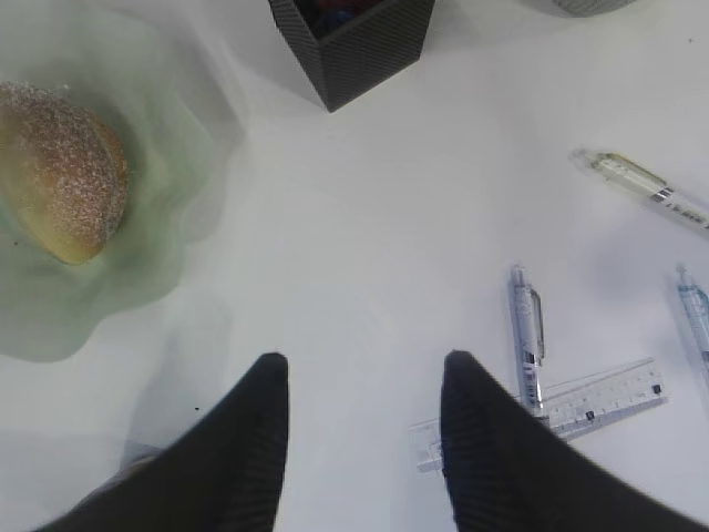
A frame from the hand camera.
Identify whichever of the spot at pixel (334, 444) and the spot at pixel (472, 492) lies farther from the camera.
the spot at pixel (334, 444)
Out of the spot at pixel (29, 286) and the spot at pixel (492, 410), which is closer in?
the spot at pixel (492, 410)
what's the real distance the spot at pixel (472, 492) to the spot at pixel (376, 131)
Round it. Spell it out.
thirty centimetres
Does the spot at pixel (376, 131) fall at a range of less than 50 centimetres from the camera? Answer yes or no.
yes
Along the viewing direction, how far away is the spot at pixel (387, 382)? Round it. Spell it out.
thirty-six centimetres
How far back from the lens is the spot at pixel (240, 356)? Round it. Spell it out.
thirty-six centimetres
